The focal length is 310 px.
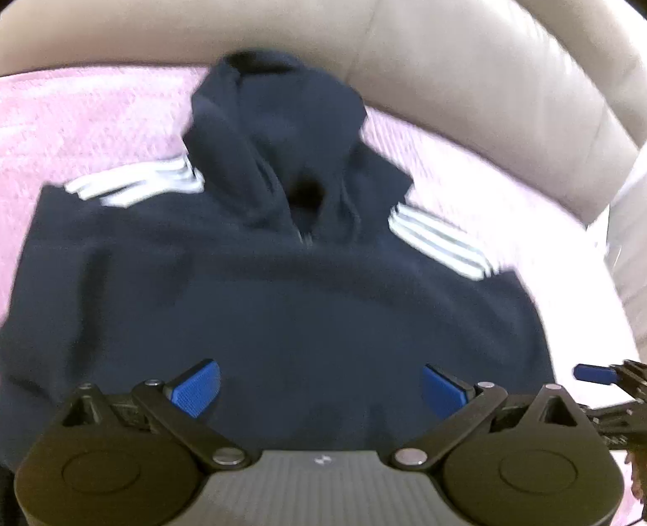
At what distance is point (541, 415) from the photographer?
0.213 ft

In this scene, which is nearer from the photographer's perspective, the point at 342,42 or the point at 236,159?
the point at 236,159

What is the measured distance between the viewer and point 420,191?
35.9cm

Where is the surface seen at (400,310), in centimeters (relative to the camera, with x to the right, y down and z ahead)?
(6.0, 3.7, 23.6)

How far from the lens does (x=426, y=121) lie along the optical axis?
471 mm

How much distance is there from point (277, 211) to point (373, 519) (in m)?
0.21

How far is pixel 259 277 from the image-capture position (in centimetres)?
20.9

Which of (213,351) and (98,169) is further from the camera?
(98,169)

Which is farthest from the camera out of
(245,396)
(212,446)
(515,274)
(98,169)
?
(515,274)

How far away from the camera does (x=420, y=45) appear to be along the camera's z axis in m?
0.37

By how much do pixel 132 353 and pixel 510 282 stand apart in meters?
0.37

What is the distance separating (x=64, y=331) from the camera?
0.14 m

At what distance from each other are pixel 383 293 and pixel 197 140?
0.650ft

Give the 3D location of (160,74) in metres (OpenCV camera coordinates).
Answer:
(-0.235, -0.280, 0.349)

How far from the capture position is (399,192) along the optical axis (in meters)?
0.29

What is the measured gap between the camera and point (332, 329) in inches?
8.14

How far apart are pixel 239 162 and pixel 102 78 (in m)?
0.34

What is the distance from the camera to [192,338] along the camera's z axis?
17.0 centimetres

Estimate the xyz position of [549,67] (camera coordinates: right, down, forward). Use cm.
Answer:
(41.6, -37.6, 37.7)

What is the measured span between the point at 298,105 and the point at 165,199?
16.1 centimetres

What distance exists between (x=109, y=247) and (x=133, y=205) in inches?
1.65

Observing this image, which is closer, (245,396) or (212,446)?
(212,446)

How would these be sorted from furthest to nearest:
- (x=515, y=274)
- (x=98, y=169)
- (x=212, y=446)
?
(x=515, y=274)
(x=98, y=169)
(x=212, y=446)
